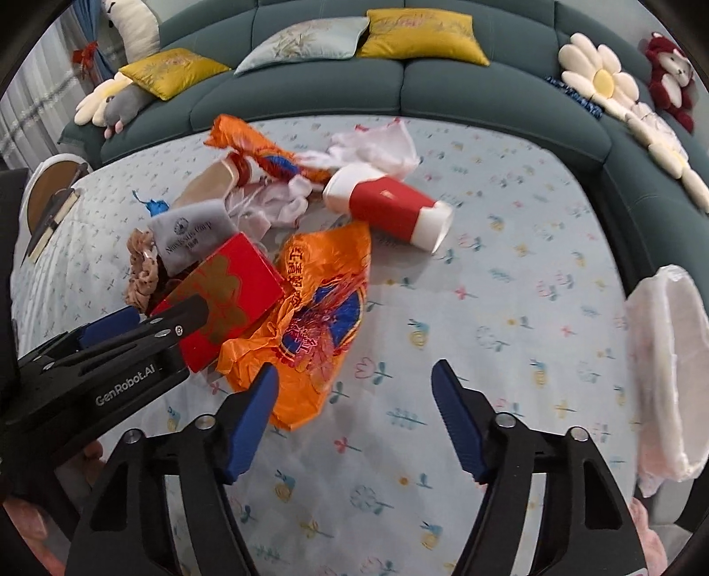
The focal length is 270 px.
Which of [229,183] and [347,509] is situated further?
[229,183]

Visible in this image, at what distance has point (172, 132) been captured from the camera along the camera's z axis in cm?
68.5

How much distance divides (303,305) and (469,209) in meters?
0.173

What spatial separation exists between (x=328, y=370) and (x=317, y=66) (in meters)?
0.869

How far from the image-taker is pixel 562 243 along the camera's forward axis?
0.209 meters

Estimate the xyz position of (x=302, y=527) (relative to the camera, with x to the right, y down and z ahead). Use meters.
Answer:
(-0.033, 0.142, 0.124)

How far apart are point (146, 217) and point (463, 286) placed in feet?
1.226

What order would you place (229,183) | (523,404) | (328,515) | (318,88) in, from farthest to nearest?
(318,88)
(229,183)
(523,404)
(328,515)

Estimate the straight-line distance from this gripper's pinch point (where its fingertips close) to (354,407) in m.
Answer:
0.045

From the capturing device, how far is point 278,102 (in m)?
0.612

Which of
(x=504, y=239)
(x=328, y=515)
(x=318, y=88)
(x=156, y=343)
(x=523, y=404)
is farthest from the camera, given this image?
(x=318, y=88)

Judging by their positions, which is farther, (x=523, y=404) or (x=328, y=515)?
(x=523, y=404)

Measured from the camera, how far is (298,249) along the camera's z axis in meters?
0.189

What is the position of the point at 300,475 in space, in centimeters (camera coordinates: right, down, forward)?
(-3.5, 10.9, 14.2)

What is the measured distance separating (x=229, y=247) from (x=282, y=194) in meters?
0.072

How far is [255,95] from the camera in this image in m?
0.608

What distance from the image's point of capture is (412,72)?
57.9 cm

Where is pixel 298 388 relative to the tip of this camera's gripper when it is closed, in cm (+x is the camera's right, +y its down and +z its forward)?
(-3.4, 1.5, 1.9)

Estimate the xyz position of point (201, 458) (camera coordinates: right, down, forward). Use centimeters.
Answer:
(-4.2, 4.3, 5.6)

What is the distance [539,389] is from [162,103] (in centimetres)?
134.7

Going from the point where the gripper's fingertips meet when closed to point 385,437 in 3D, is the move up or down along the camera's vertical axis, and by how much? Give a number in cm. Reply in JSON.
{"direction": "down", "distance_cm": 4.8}

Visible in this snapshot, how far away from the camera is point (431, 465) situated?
5.51 inches

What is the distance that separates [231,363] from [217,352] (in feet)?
0.122

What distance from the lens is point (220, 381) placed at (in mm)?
172

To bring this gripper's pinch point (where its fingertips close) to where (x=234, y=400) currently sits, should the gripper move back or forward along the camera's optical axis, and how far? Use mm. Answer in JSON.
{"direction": "back", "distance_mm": 44}

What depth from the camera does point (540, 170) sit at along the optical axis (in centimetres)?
26.5
